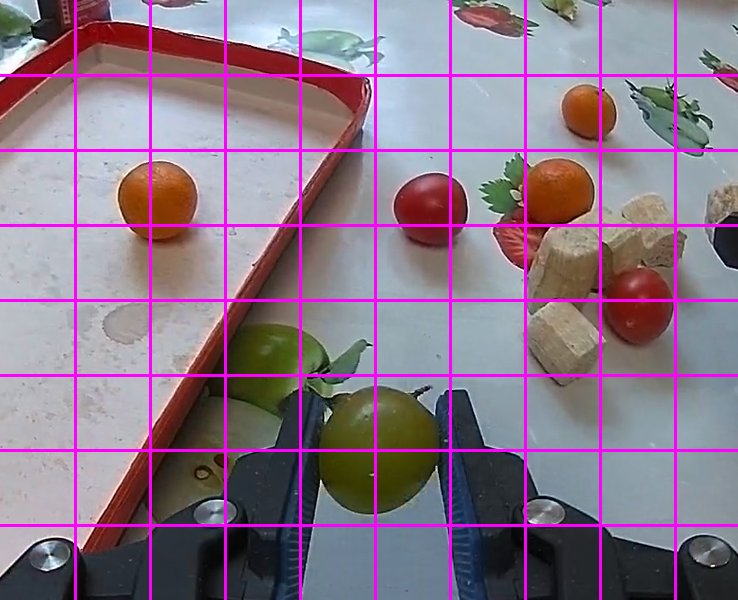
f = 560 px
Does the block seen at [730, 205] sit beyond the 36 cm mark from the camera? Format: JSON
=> {"value": false}
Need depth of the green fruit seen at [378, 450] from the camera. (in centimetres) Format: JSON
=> {"value_cm": 10.8}
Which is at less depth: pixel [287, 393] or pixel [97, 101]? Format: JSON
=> {"value": "pixel [287, 393]"}
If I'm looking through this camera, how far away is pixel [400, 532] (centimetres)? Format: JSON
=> {"value_cm": 17.3}
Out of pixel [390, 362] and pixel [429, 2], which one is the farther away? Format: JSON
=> {"value": "pixel [429, 2]"}
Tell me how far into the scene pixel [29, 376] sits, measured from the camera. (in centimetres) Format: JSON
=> {"value_cm": 18.6}
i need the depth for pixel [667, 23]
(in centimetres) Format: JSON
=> {"value_cm": 49.7}
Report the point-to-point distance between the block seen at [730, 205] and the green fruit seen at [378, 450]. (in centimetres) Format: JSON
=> {"value_cm": 15.2}
